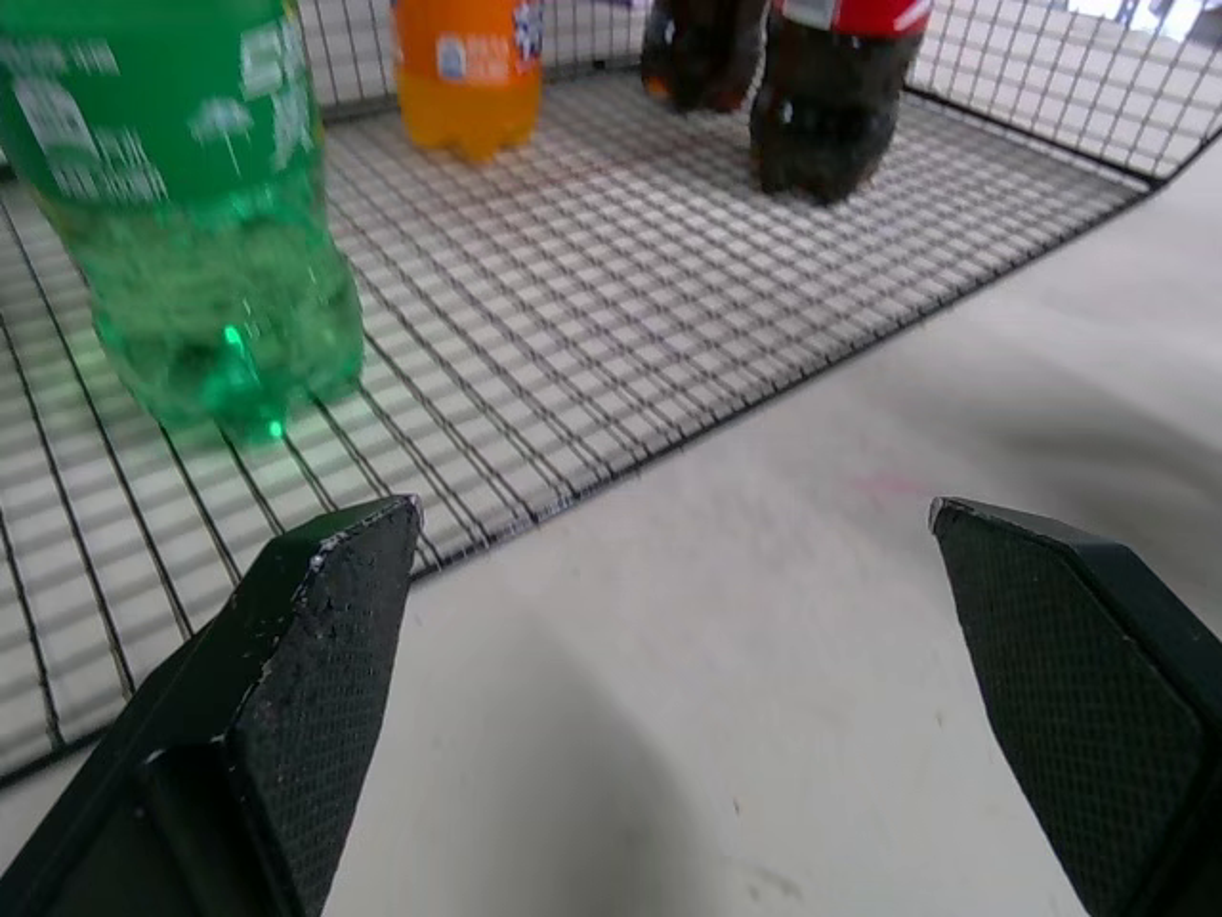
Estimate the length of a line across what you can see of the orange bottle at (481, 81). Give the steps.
Physical span: about 5.8 cm
Opposite edges: (398, 81), (541, 81)
Apparent span = 541 - 398 = 143 px
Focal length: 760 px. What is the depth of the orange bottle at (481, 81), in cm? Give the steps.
Distance = focal length * physical span / apparent span = 760 * 5.8 / 143 = 30.8 cm
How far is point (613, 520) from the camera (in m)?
0.18
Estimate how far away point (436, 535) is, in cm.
17.8
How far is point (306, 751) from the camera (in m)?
0.07
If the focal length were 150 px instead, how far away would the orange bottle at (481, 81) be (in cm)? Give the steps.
Distance = focal length * physical span / apparent span = 150 * 5.8 / 143 = 6.1 cm
